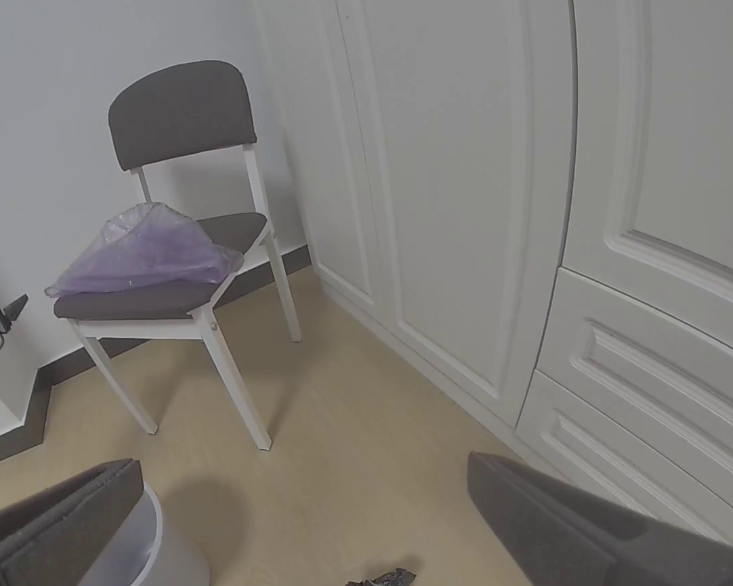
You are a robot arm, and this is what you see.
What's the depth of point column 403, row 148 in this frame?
approx. 56.7 centimeters
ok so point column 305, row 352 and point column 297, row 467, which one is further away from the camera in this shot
point column 305, row 352
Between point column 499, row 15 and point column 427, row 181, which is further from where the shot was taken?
point column 427, row 181
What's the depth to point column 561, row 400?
approx. 50.7 centimeters
